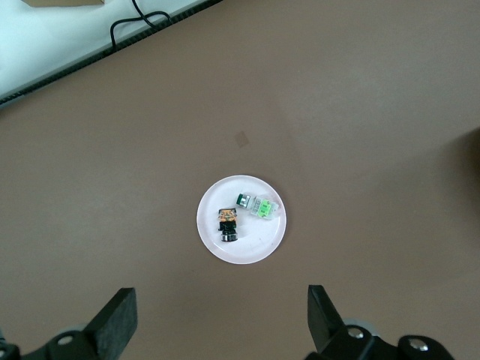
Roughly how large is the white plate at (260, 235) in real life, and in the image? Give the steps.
Physical size ≈ 18.4 cm
Edges: (196, 219), (286, 219)
Size in pixels = 286 − 196 = 90 px
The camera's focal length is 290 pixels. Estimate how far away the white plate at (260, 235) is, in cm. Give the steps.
Depth = focal length × physical size / size in pixels = 290 × 18.4 / 90 = 59.3 cm
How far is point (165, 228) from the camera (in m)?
0.62
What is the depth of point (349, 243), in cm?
59.2
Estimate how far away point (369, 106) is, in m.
0.58
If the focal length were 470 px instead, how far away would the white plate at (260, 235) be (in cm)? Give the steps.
Depth = focal length × physical size / size in pixels = 470 × 18.4 / 90 = 96.1 cm
